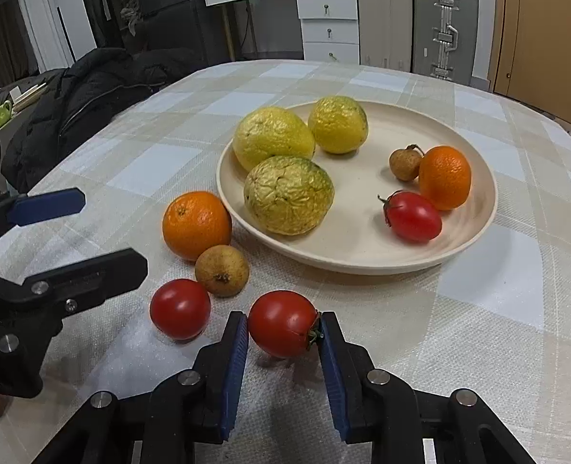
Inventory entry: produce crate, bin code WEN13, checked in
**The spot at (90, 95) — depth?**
58.7 cm

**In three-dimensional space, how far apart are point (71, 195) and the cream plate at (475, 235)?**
25.6 cm

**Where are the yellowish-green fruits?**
They are in the cream dish, at its left side.

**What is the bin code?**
WEN13

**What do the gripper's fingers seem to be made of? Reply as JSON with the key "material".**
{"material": "black plastic"}

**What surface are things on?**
They are on a table with a pale, checked covering.

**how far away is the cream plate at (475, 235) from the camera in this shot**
14.1 cm

